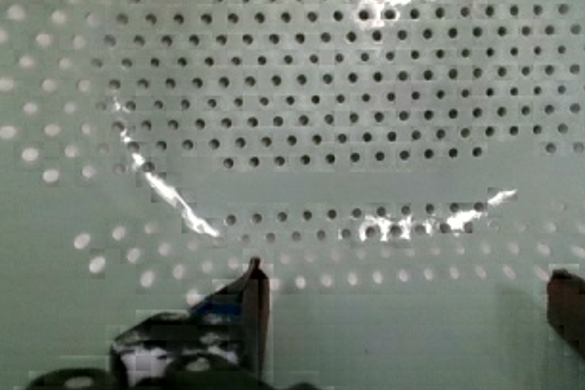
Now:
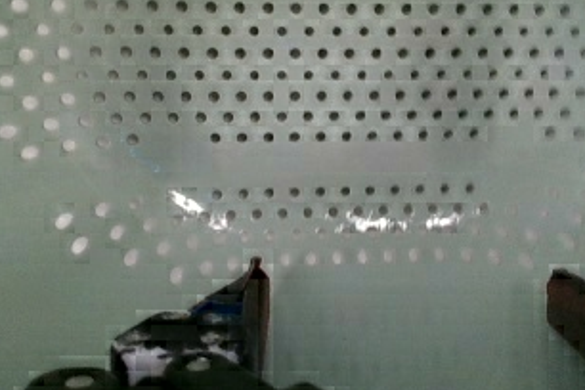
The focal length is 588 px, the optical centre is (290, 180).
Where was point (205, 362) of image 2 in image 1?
on the gripper
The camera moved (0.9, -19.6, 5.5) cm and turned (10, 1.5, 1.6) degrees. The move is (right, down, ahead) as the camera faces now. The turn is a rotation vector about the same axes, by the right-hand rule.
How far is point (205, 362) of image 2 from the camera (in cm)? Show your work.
Same point in image 1: it moves with the camera, so can't triangulate
Depth by eye ≈ 10.3 cm
